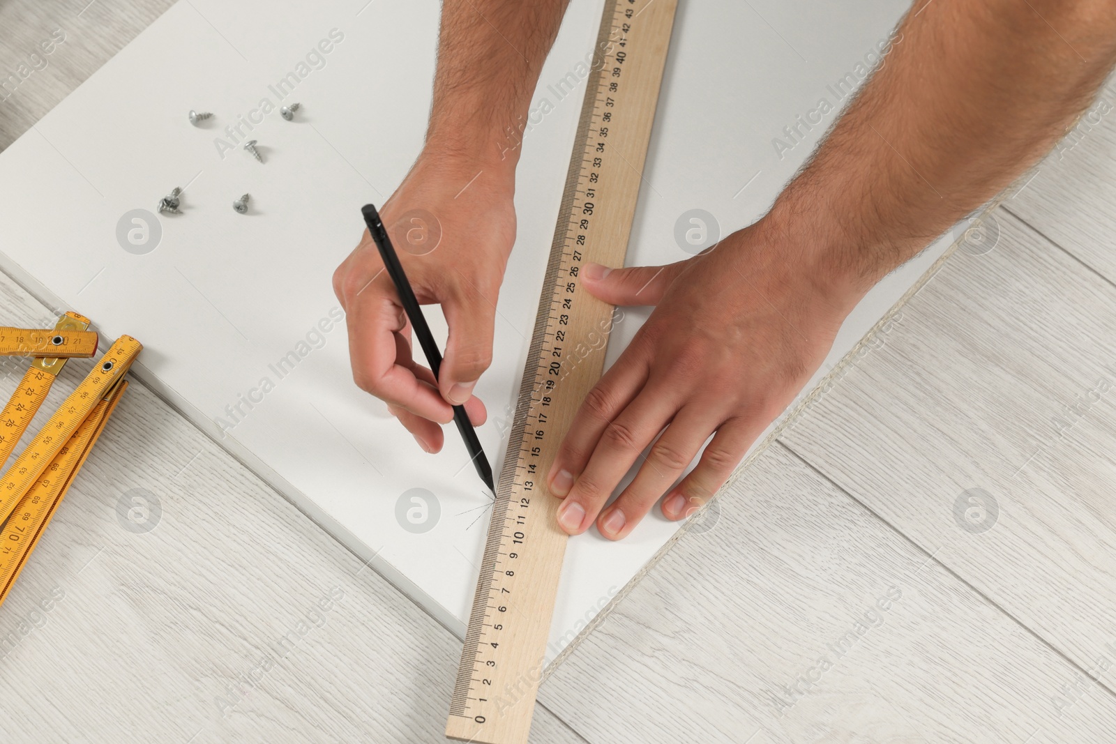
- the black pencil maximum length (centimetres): 18
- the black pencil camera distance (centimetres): 55
